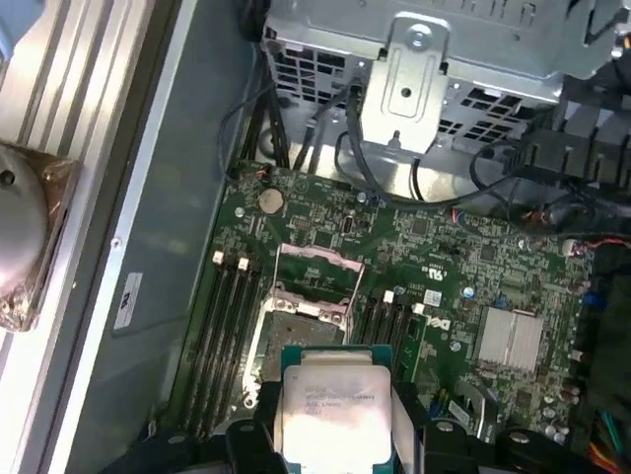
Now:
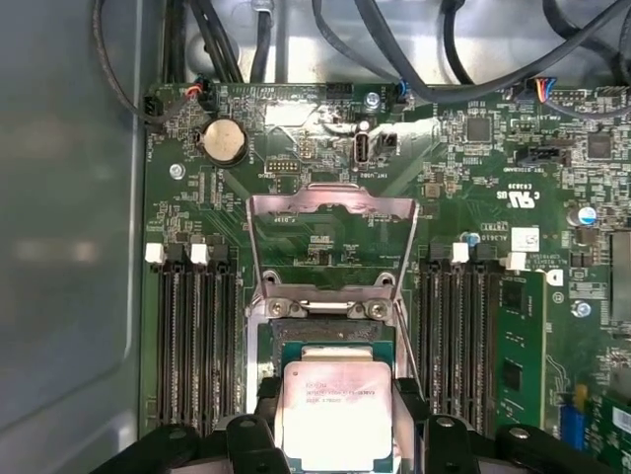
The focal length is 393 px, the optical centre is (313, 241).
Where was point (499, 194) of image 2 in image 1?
[423, 268]
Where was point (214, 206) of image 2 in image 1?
[256, 237]
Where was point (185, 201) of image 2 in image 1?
[240, 230]
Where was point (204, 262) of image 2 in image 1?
[244, 268]
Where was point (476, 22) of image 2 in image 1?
[436, 164]
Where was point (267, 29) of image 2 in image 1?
[311, 136]
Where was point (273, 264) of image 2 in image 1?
[282, 278]
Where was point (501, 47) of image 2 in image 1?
[448, 179]
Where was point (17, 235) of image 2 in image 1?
[171, 240]
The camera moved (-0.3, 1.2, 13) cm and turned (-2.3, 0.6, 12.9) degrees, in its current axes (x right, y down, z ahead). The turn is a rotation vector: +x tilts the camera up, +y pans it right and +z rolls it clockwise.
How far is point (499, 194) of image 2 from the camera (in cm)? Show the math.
In image 1: (423, 268)
Lens distortion: small
Without the rotation = (423, 268) rotated by (2.3, -0.6, -12.9) degrees = (420, 228)
Parallax in x = 420 - 499 = -79 px
Pixels from centre = 420 - 313 = 107 px
Depth = (focal length * move right - pixels from centre * move ahead) / parallax = (393 * (-0.3) - 107 * 13) / (-79) = (-117.9 - 1391) / (-79) = -1508.9 / (-79) = 19.1 cm
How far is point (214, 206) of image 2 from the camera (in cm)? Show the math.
In image 1: (256, 237)
Lens distortion: small
Without the rotation = (256, 237) rotated by (2.3, -0.6, -12.9) degrees = (251, 235)
Parallax in x = 251 - 214 = 37 px
Pixels from centre = 251 - 313 = -62 px
Depth = (focal length * move right - pixels from centre * move ahead) / parallax = (393 * (-0.3) - (-62) * 13) / 37 = (-117.9 - (-806)) / 37 = 688.1 / 37 = 18.6 cm
